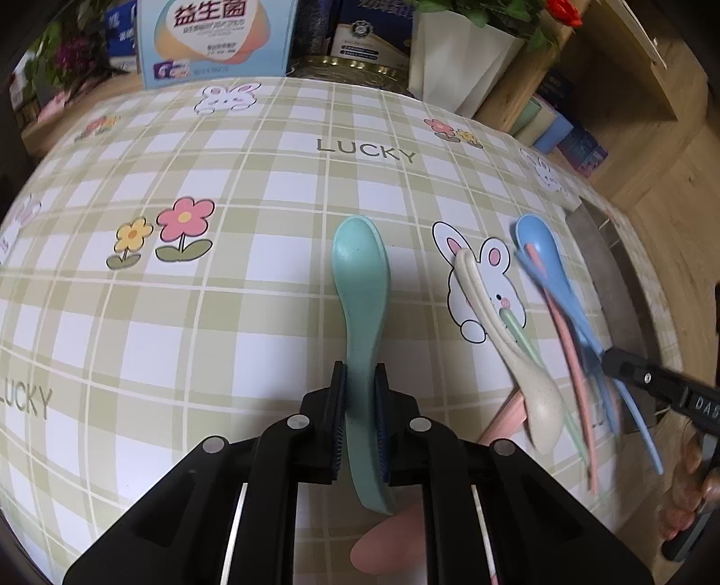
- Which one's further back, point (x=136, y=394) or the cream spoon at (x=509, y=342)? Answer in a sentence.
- As for point (x=136, y=394) and the cream spoon at (x=509, y=342), the farther away is the cream spoon at (x=509, y=342).
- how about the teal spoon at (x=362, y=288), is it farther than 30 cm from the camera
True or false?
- false
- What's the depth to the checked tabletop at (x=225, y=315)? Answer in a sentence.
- The checked tabletop at (x=225, y=315) is at a depth of 12.9 cm.
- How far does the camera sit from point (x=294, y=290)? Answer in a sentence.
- The camera sees point (x=294, y=290) at a depth of 14.5 cm.
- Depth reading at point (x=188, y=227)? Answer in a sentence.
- The range from the camera to point (x=188, y=227) is 14.6 cm.
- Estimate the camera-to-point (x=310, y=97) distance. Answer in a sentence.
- The depth of point (x=310, y=97) is 25.3 cm.
